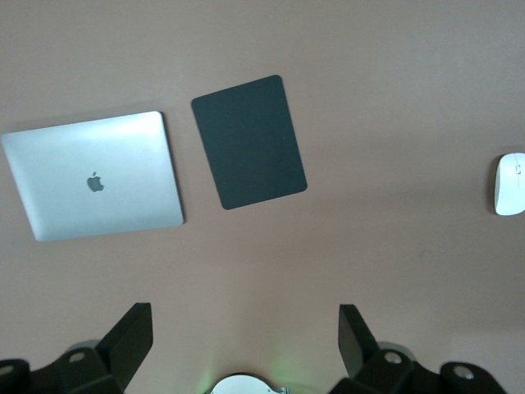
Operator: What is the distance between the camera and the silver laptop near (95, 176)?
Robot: 58.7 cm
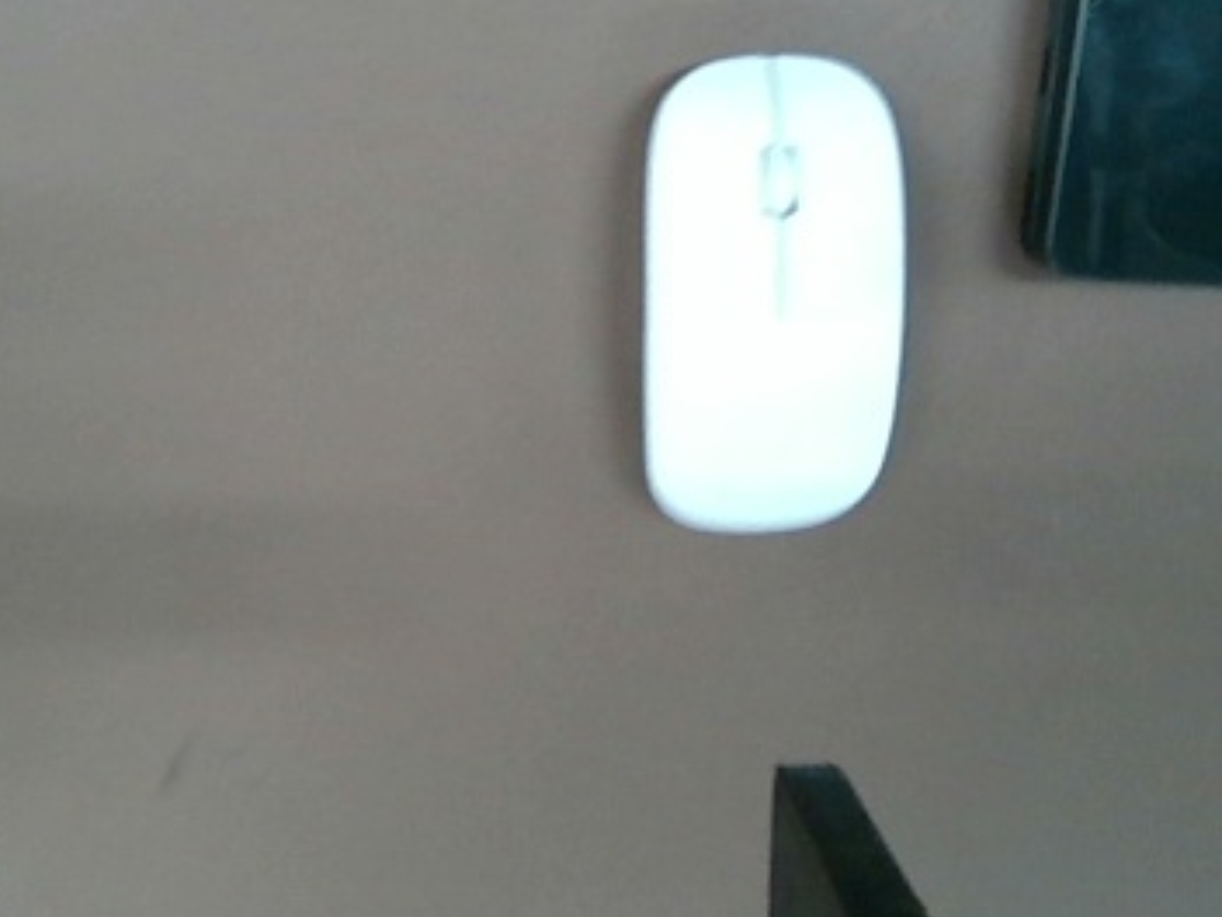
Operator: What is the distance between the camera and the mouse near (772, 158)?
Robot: 29.2 cm
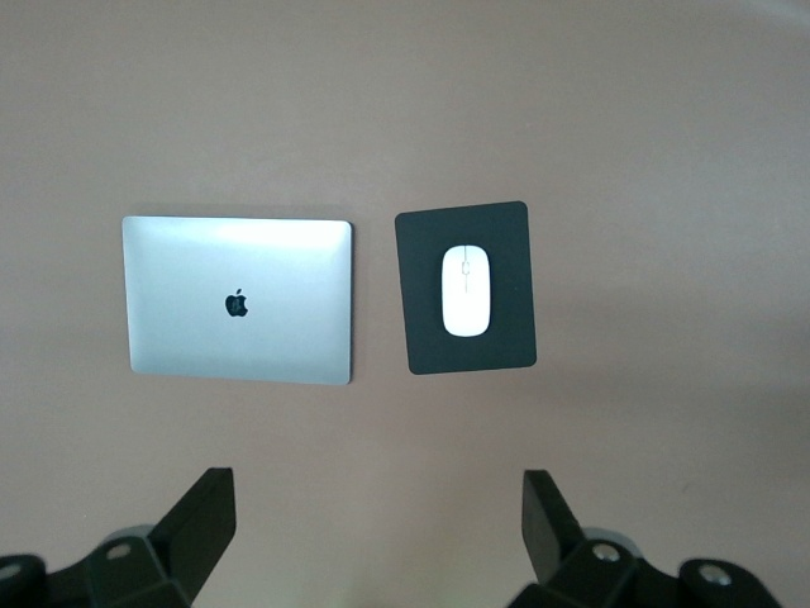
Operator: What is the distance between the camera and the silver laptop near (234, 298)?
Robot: 63.8 cm
